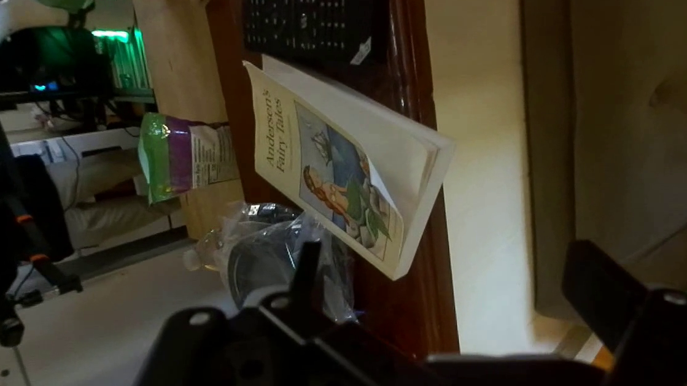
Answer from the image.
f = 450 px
Input: is the white book at column 334, row 172 behind the pale wall at column 489, row 222 depth-wise
Write 1 for yes and 0 for no.
Output: 0
Input: Distance of the pale wall at column 489, row 222 relative to the black remote control at column 310, row 22?
Output: approx 38.2 centimetres
Input: Of the two, the ledge at column 421, row 308 and the surface at column 134, row 145, which one is farther back?
Output: The surface at column 134, row 145 lies farther out.
Input: Tell me the distance from the viewpoint to the surface at column 358, row 34.
Output: Around 32.5 centimetres.
